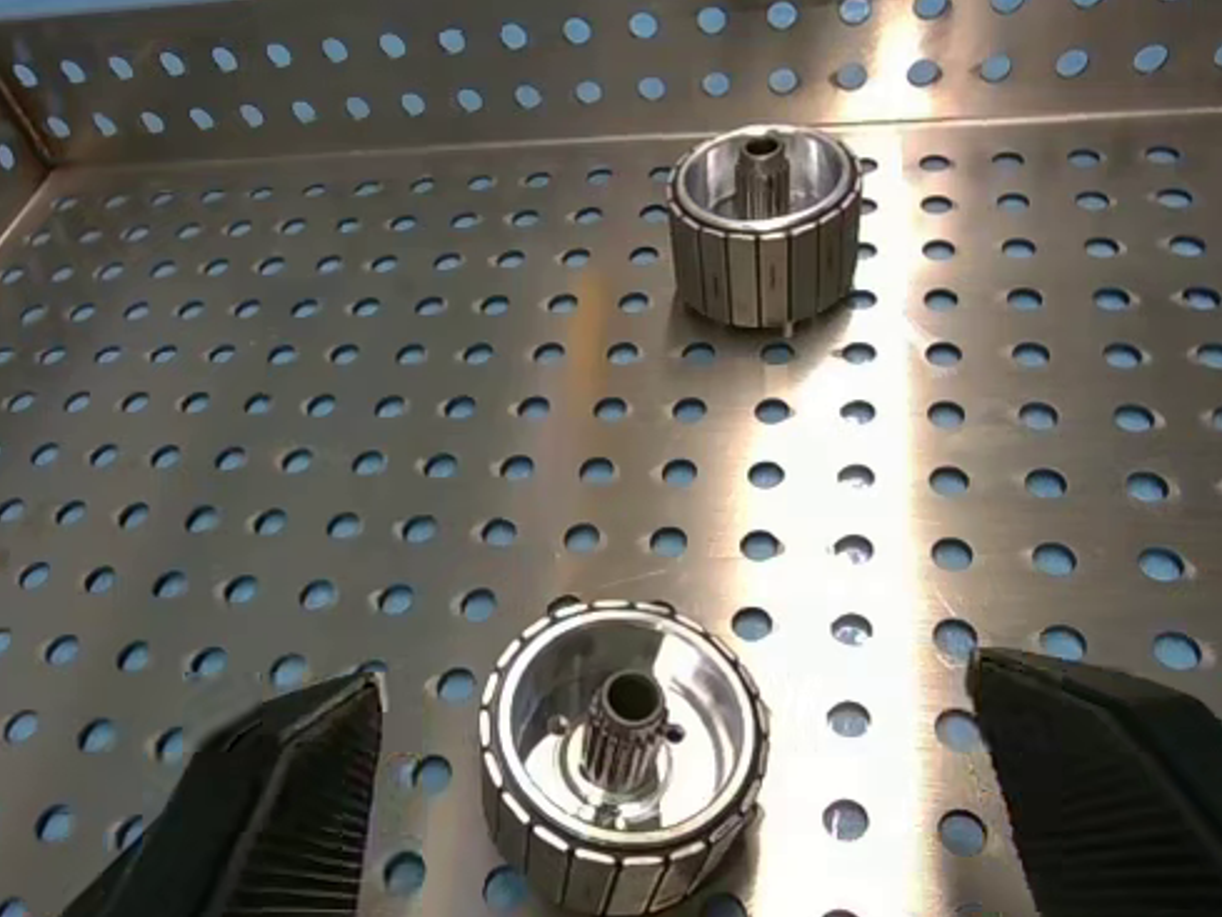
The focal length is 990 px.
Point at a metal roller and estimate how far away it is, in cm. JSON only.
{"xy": [763, 196], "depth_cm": 18.9}
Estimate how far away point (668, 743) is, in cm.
13.2
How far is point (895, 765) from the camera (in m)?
0.139
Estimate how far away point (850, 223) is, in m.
0.183
